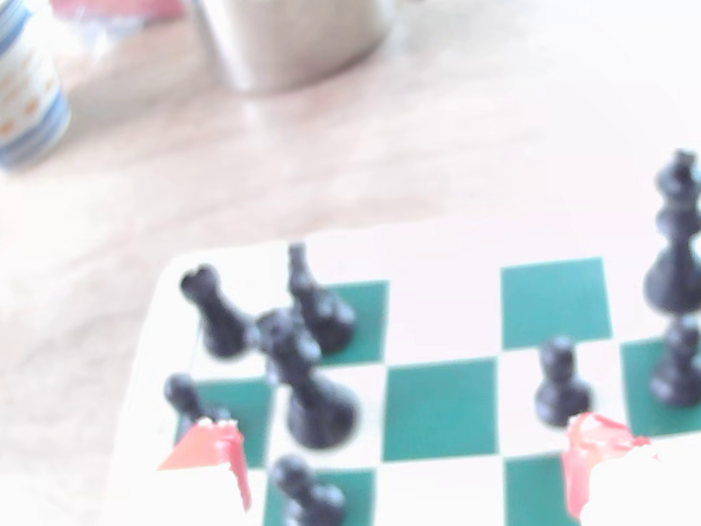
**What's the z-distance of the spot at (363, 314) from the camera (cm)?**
~29.5 cm.

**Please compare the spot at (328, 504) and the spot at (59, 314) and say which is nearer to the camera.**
The spot at (328, 504).

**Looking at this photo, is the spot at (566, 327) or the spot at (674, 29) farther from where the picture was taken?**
The spot at (674, 29).

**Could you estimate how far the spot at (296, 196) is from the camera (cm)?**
~34.5 cm.

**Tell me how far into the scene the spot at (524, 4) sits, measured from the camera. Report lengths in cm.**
~39.5 cm.

